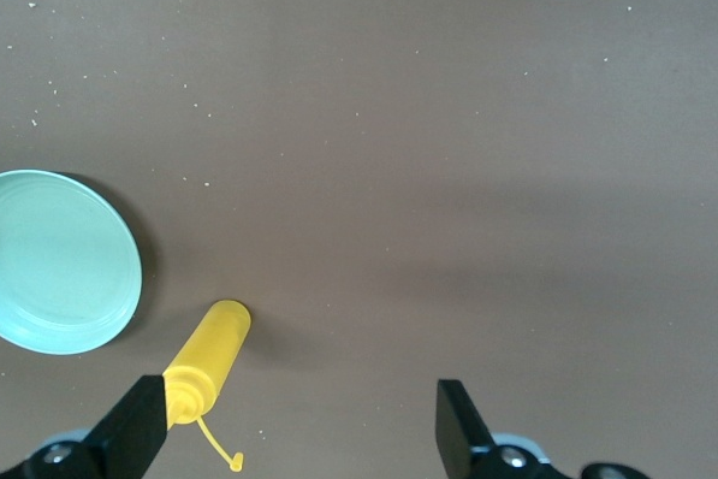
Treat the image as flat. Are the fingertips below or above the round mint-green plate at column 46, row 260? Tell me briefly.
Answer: The fingertips appear below the round mint-green plate at column 46, row 260 in the image.
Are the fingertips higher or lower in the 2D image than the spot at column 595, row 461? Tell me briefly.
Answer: In the 2D image, the fingertips appear higher than the spot at column 595, row 461.
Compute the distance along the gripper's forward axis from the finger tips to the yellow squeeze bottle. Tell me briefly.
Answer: The yellow squeeze bottle is 0.223 m ahead.
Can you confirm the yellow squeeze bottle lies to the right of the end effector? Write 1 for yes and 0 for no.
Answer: 0
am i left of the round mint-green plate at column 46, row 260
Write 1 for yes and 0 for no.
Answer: 0
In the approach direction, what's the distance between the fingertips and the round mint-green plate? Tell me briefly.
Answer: 0.327 m along the approach axis.
